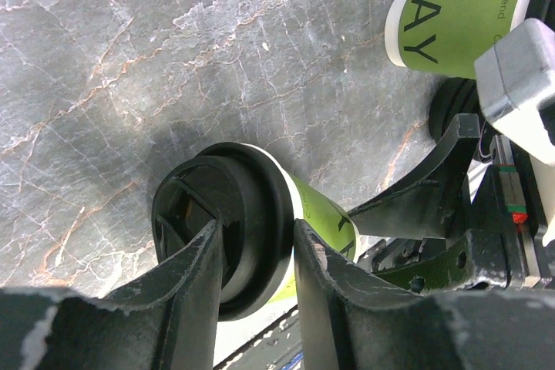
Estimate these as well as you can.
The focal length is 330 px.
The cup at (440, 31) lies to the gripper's right.
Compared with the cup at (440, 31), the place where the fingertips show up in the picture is lower.
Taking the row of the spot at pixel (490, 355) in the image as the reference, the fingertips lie above it.
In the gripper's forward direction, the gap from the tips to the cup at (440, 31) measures 152 mm.
